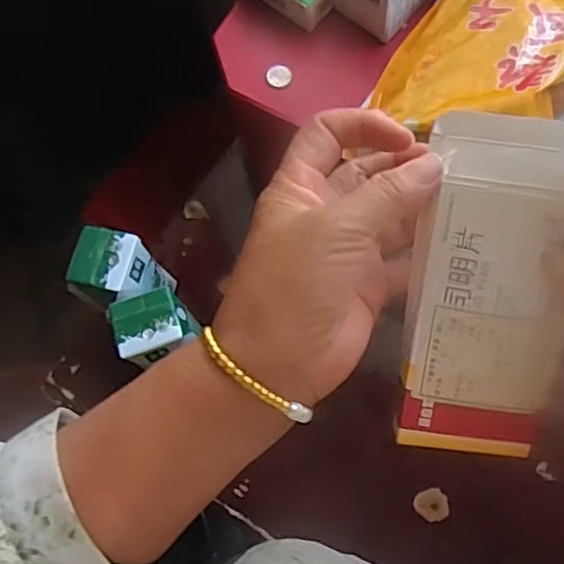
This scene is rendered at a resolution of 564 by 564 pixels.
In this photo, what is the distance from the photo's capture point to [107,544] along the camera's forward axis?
250mm

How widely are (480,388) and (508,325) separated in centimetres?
3.4

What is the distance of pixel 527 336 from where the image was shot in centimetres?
27.0

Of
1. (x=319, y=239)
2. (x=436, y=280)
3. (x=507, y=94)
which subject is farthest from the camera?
(x=507, y=94)

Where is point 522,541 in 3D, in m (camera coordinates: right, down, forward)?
(0.189, 0.204, 0.468)

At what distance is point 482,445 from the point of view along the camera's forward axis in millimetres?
296

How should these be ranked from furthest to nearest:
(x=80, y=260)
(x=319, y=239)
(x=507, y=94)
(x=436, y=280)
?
1. (x=80, y=260)
2. (x=507, y=94)
3. (x=436, y=280)
4. (x=319, y=239)

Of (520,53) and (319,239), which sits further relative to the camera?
(520,53)

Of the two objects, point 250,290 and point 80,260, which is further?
point 80,260

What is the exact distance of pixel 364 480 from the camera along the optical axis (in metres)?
0.494

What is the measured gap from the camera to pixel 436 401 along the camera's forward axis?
290 millimetres

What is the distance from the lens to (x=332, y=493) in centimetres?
49.6

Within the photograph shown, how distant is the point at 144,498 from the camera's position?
249 mm

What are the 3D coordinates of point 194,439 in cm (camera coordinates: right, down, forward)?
(-3.3, 6.2, 24.6)

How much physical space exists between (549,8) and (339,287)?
292 mm

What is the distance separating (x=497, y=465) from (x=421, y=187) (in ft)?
1.027

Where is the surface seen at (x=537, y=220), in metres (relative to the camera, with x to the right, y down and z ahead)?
(0.109, -0.026, 0.258)

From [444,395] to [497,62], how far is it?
234 millimetres

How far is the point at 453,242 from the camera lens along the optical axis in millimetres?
268

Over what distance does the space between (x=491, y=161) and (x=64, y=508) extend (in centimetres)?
22.5

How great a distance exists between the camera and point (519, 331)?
0.270 m

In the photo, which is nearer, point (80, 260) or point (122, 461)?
point (122, 461)

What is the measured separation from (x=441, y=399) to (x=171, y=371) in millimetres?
127
